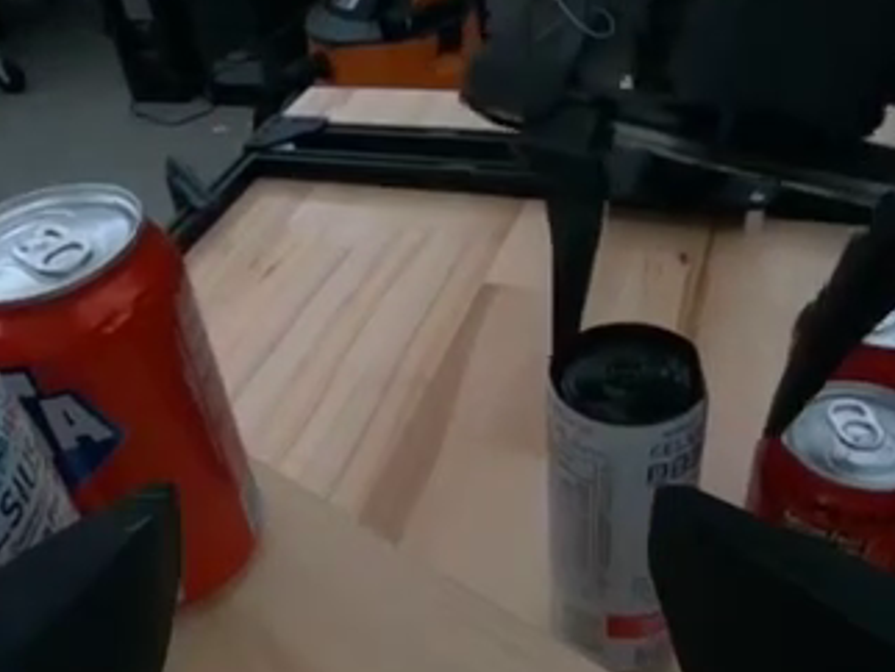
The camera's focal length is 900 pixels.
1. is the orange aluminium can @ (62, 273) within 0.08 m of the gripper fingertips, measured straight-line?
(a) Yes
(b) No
b
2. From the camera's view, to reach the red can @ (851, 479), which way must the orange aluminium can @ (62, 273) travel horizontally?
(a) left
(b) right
b
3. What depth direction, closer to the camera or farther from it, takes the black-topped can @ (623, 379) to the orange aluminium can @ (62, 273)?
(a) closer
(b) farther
a
